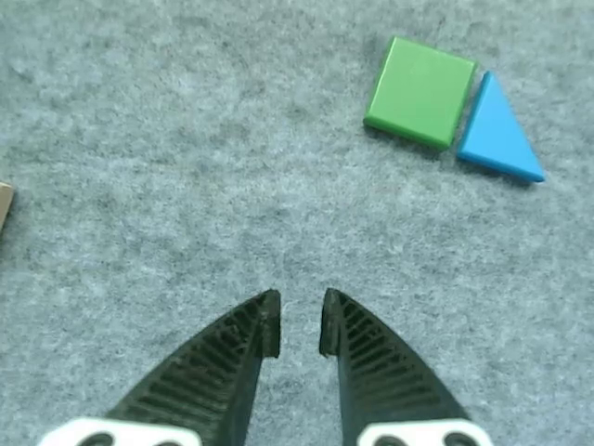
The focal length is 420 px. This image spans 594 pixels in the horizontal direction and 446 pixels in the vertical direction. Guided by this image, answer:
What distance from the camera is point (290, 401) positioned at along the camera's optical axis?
0.17 metres

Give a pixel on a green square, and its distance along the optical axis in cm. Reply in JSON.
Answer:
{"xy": [419, 91], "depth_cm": 16.5}

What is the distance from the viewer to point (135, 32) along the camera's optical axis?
0.579ft

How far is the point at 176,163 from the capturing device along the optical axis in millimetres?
173

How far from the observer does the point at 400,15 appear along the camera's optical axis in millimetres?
175

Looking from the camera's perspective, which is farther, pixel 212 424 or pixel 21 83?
pixel 21 83

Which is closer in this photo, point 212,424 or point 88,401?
point 212,424

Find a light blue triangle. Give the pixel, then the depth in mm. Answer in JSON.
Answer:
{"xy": [497, 135], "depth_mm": 167}

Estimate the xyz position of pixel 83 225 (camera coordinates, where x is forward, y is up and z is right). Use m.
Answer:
(0.171, -0.001, -0.092)

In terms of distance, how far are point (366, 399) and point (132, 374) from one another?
0.12 m

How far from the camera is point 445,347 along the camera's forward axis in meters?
0.17

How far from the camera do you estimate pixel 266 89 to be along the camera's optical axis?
0.571ft

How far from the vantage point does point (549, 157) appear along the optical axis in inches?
6.68

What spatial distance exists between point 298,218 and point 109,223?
7.7 centimetres

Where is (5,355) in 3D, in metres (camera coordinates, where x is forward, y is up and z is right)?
(0.168, -0.053, -0.122)

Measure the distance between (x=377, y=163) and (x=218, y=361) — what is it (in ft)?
0.34

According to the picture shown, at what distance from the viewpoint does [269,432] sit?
165mm

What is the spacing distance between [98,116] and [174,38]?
0.148ft
